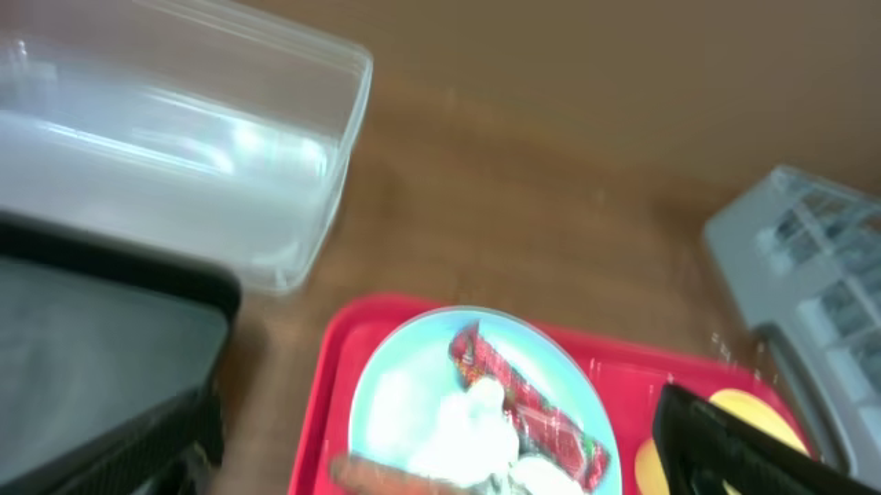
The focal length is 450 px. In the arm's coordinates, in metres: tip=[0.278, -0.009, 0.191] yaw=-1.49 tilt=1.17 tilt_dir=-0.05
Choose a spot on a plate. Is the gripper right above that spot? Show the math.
Plate: at (408, 380)
Where the gripper would land: below the picture
Error right in the picture ~ 0.041 m
Error up in the picture ~ 0.093 m
Picture right, in the arm's axes = (cos(yaw), sin(yaw)) = (cos(-1.49), sin(-1.49)) = (0.081, -0.997)
Picture up, in the arm's axes = (-sin(yaw), cos(yaw)) = (0.997, 0.081)
Move = error right * picture right + error up * picture up = 0.041 * (0.081, -0.997) + 0.093 * (0.997, 0.081) = (0.096, -0.033) m
New position = tip + move = (0.278, -0.009) + (0.096, -0.033) = (0.374, -0.042) m
Distance to move = sqrt(0.096**2 + (-0.033)**2) = 0.102 m
Lined up (within 0.02 m)? 0.102 >= 0.02, so no
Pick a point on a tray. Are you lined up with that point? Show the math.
Tray: at (628, 370)
Where the gripper would land: below the picture
Error right in the picture ~ 0.231 m
Error up in the picture ~ 0.129 m
Picture right, in the arm's axes = (cos(yaw), sin(yaw)) = (cos(-1.49), sin(-1.49)) = (0.081, -0.997)
Picture up, in the arm's axes = (-sin(yaw), cos(yaw)) = (0.997, 0.081)
Move = error right * picture right + error up * picture up = 0.231 * (0.081, -0.997) + 0.129 * (0.997, 0.081) = (0.147, -0.220) m
New position = tip + move = (0.278, -0.009) + (0.147, -0.220) = (0.425, -0.229) m
Distance to move = sqrt(0.147**2 + (-0.220)**2) = 0.265 m
Lined up (within 0.02 m)? 0.265 >= 0.02, so no
